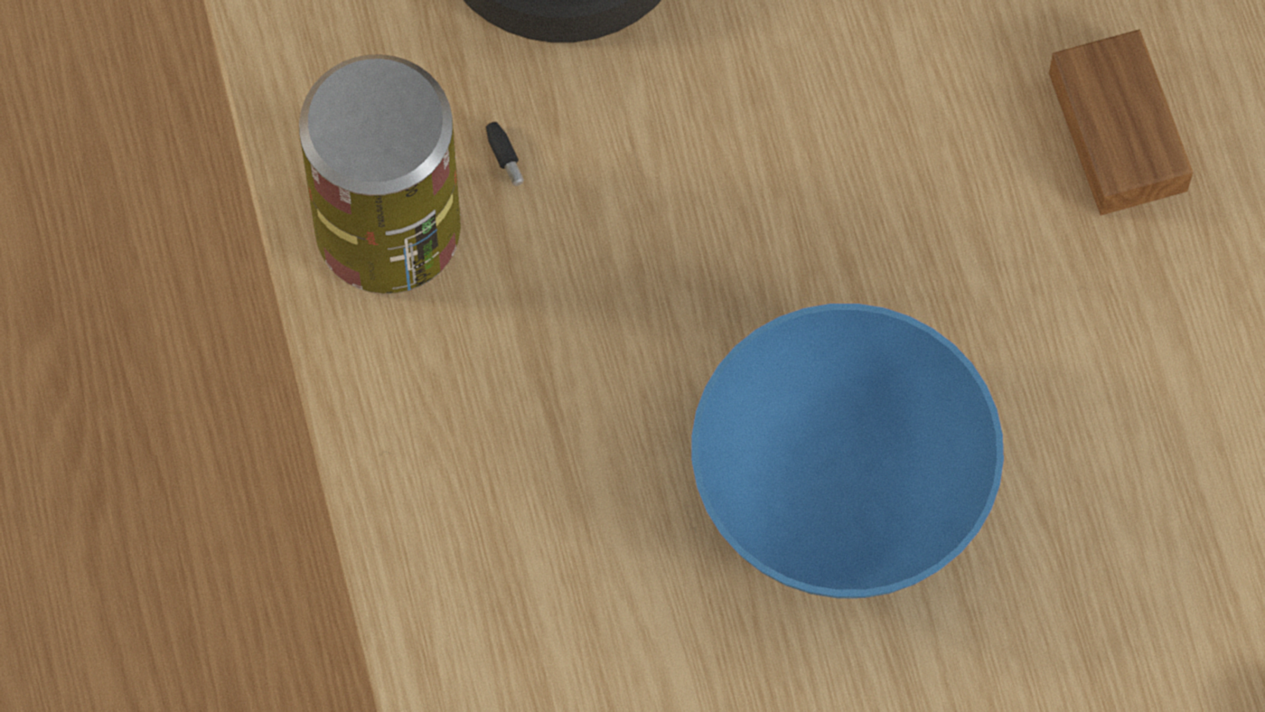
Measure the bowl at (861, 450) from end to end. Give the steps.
Actual size ≈ 13.5 cm
Opposite edges: (692, 450), (1003, 450)
Size in pixels = 1003 - 692 = 311 px
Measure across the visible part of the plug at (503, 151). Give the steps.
Actual size ≈ 3.2 cm
Opposite edges: (490, 123), (519, 184)
Size in pixels = √((519 - 490)² + (184 - 123)²) = 68 px
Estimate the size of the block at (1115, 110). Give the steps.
Actual size ≈ 7.8 cm
Opposite edges: (1091, 42), (1149, 201)
Size in pixels = √((1149 - 1091)² + (201 - 42)²) = 169 px
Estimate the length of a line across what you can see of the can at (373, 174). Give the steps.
Actual size ≈ 6.5 cm
Opposite edges: (306, 180), (456, 168)
Size in pixels = √((456 - 306)² + (180 - 168)²) = 150 px
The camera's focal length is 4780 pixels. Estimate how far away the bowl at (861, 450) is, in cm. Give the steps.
Distance from the camera = focal length · actual size / size in pixels = 4780 · 13.5 / 311 = 207.5 cm
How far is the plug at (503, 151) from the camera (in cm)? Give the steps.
Distance from the camera = focal length · actual size / size in pixels = 4780 · 3.2 / 68 = 224.9 cm
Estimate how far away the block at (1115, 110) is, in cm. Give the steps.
Distance from the camera = focal length · actual size / size in pixels = 4780 · 7.8 / 169 = 220.6 cm
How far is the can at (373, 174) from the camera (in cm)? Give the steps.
Distance from the camera = focal length · actual size / size in pixels = 4780 · 6.5 / 150 = 207.1 cm
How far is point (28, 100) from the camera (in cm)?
319.7
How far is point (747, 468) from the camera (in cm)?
211.3
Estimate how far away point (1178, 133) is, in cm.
215.7
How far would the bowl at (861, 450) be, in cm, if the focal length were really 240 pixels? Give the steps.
Distance from the camera = focal length · actual size / size in pixels = 240 · 13.5 / 311 = 10.4 cm
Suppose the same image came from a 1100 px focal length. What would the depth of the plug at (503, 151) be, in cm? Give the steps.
Distance from the camera = focal length · actual size / size in pixels = 1100 · 3.2 / 68 = 51.8 cm
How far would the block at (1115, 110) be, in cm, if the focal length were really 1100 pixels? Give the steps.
Distance from the camera = focal length · actual size / size in pixels = 1100 · 7.8 / 169 = 50.8 cm
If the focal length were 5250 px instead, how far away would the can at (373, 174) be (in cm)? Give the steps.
Distance from the camera = focal length · actual size / size in pixels = 5250 · 6.5 / 150 = 227.5 cm
